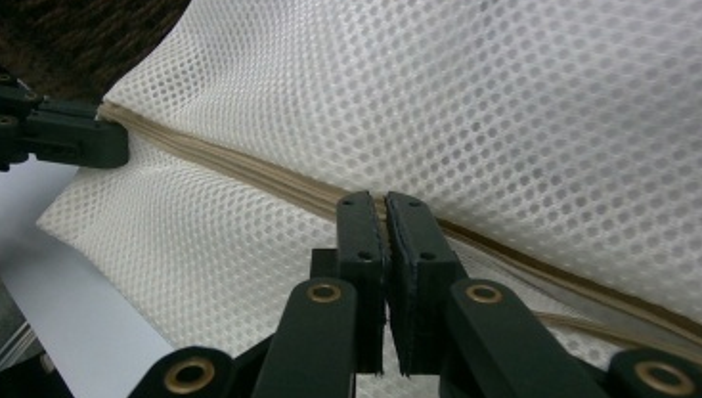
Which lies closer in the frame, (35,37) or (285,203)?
(285,203)

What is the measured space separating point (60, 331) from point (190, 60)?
15.1 cm

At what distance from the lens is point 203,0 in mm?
189

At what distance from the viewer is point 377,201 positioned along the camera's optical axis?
112 mm

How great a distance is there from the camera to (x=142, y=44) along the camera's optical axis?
250 millimetres

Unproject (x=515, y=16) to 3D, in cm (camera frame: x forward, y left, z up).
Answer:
(12.2, -4.8, 5.3)

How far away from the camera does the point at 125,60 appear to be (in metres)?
0.25

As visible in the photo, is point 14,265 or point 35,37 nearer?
point 35,37

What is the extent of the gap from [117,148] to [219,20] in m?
0.08

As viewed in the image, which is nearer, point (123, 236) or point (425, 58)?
point (425, 58)

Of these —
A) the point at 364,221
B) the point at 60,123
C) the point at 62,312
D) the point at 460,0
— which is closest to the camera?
the point at 364,221

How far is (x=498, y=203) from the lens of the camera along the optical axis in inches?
3.83

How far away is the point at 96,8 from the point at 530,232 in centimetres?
25.3

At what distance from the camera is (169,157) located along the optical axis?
186 mm

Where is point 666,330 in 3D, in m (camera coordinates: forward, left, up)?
(0.087, -0.065, -0.027)

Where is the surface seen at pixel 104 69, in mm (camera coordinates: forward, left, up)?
(239, 145, 76)

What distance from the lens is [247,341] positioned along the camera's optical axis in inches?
5.19

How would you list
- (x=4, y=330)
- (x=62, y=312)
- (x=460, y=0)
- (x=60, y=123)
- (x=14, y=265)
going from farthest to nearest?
(x=4, y=330)
(x=14, y=265)
(x=62, y=312)
(x=60, y=123)
(x=460, y=0)

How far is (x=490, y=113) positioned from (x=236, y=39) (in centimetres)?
12.5

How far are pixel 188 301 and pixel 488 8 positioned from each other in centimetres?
14.5

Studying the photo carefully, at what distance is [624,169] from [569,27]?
0.113 feet

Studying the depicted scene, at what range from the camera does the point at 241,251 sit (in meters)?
0.14

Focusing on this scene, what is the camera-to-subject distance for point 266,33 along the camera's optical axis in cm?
17.2
